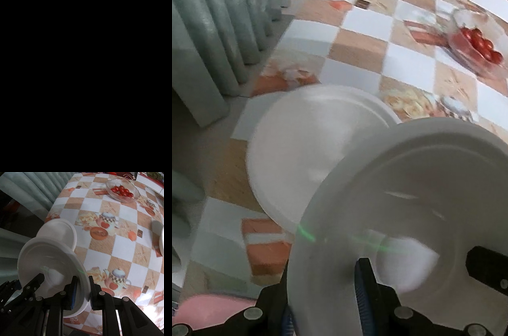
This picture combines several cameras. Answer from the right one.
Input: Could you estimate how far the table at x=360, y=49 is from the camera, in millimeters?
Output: 288 millimeters
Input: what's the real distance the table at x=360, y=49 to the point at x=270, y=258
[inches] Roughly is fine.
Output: 10 inches
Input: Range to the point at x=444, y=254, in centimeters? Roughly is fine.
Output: 16 centimeters
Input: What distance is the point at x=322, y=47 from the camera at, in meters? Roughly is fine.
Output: 0.28 meters
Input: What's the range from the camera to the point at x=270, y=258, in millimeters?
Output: 201 millimeters
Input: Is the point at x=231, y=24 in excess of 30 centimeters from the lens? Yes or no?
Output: Yes
